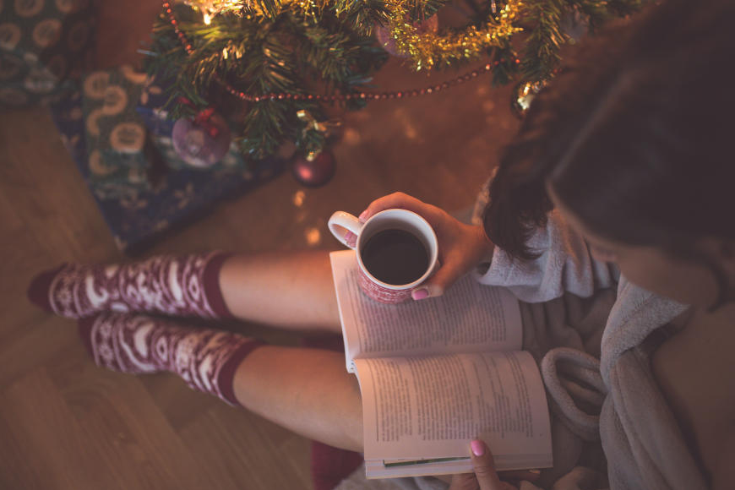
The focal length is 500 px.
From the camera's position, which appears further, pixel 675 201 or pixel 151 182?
pixel 151 182

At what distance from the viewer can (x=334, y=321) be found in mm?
826

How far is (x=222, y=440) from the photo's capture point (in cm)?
98

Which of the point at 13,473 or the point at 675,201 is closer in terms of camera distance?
the point at 675,201

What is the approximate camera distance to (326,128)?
0.80 meters

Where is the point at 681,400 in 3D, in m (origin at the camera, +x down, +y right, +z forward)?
(0.18, 0.36, 0.58)

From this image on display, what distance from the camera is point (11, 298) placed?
3.37 ft

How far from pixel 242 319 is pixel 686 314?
688 mm

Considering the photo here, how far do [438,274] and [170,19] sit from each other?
52 centimetres

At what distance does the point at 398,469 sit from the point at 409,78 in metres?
0.82

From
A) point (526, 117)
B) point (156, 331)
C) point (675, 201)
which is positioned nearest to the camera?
point (675, 201)

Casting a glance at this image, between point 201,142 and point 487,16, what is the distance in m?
0.48

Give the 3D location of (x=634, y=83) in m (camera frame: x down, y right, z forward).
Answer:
(-0.11, 0.19, 0.36)

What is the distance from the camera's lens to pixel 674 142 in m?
0.34

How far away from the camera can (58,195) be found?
1.09 meters

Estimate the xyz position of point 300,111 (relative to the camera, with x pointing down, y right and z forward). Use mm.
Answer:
(-197, -99, 743)

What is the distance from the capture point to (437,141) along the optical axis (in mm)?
1123

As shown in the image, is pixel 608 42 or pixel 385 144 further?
pixel 385 144

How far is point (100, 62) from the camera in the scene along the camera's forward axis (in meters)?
1.13

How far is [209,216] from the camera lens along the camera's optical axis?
1.09 m

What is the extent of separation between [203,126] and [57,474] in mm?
717

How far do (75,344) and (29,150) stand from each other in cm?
45

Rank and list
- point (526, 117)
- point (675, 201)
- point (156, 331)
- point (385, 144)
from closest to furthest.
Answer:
1. point (675, 201)
2. point (526, 117)
3. point (156, 331)
4. point (385, 144)
